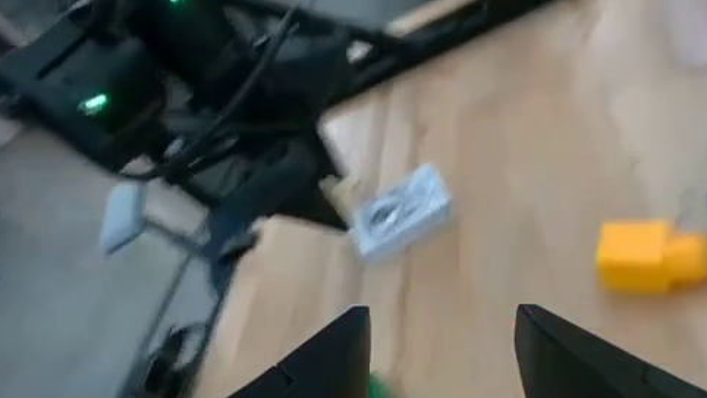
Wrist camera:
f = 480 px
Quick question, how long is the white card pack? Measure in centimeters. 9.5
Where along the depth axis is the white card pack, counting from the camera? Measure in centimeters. 42.4
